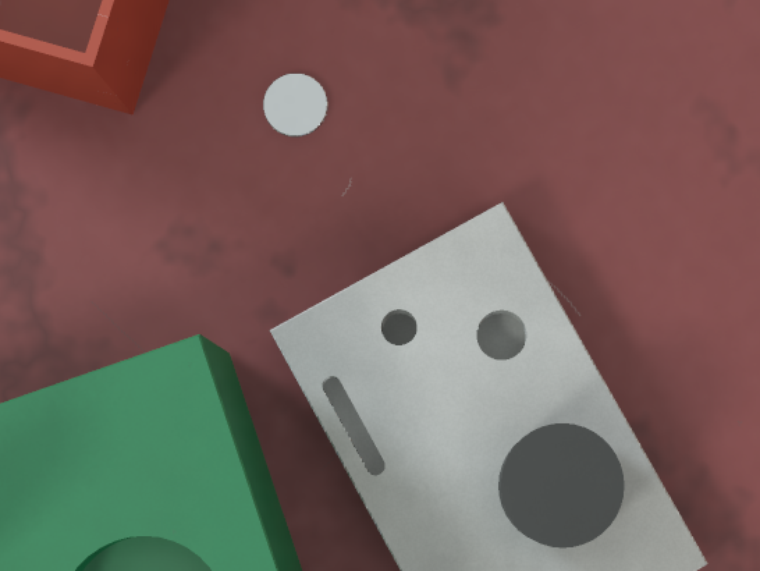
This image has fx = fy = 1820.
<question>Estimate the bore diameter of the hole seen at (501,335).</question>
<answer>15 mm</answer>
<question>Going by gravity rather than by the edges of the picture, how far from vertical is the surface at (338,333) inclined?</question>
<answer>90 deg</answer>
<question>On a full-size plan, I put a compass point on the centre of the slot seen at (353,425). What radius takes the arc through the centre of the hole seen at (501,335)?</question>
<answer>51 mm</answer>
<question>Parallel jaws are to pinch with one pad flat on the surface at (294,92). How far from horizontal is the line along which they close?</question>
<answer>90 deg</answer>
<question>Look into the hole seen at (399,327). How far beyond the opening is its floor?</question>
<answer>13 mm</answer>
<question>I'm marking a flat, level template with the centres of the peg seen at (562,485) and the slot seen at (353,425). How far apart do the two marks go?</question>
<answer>62 mm</answer>
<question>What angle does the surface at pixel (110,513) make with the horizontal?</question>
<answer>0 deg</answer>
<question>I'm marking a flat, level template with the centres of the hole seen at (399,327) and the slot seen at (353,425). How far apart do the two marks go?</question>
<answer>32 mm</answer>
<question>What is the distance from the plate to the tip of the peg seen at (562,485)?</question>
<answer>29 mm</answer>
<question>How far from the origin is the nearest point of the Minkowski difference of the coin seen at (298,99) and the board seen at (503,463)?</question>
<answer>49 mm</answer>
